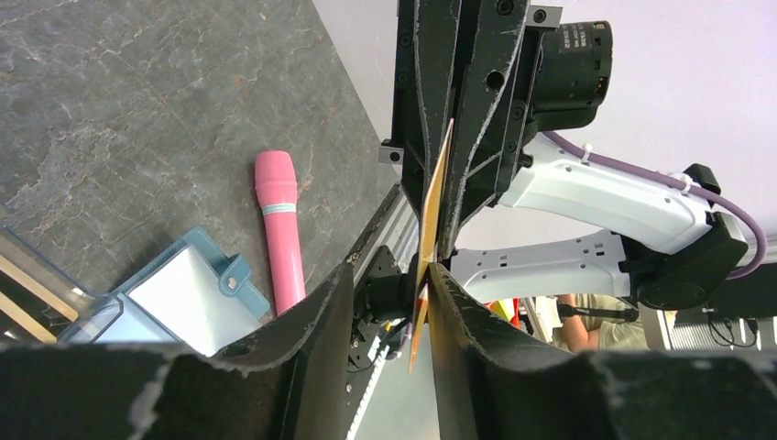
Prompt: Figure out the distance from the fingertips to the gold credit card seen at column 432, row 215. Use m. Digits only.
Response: 0.027

